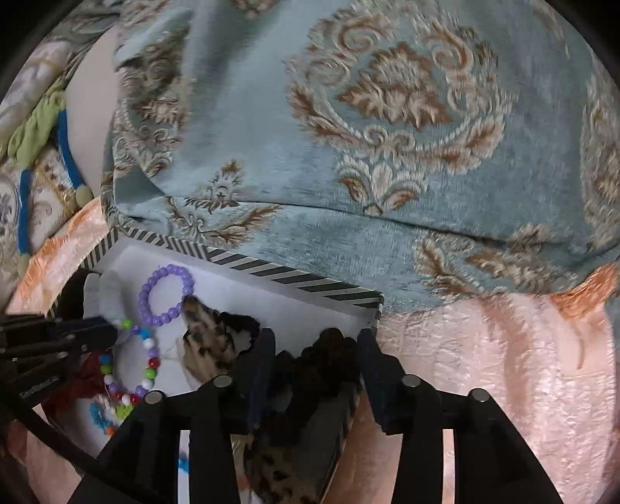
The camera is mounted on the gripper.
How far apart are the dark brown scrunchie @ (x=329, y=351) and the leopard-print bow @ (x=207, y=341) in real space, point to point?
approximately 7.3 cm

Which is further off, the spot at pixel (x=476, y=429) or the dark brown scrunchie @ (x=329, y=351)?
the dark brown scrunchie @ (x=329, y=351)

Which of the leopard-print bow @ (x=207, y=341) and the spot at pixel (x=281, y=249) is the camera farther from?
the spot at pixel (x=281, y=249)

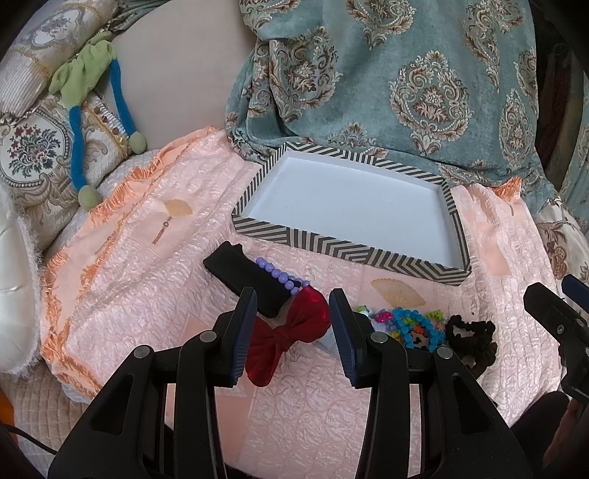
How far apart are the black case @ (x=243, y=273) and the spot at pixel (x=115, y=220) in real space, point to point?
approximately 31.6 cm

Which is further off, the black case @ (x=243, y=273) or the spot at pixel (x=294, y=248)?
the spot at pixel (x=294, y=248)

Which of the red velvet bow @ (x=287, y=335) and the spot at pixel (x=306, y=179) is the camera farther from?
the spot at pixel (x=306, y=179)

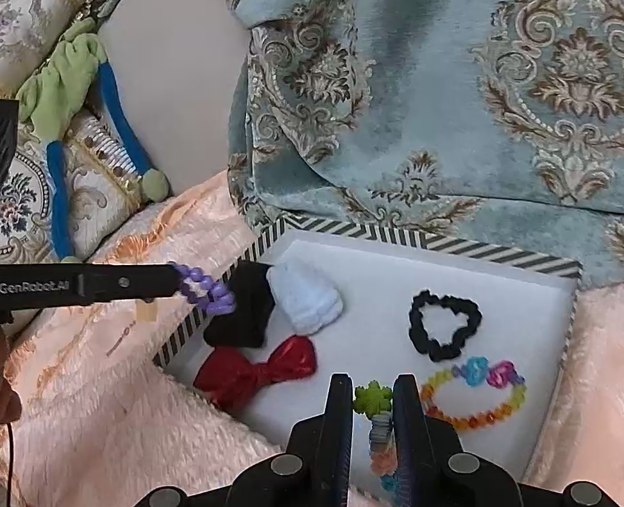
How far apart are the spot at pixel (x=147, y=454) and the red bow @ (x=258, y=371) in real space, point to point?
approximately 13.9 cm

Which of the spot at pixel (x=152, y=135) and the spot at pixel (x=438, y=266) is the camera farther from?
the spot at pixel (x=152, y=135)

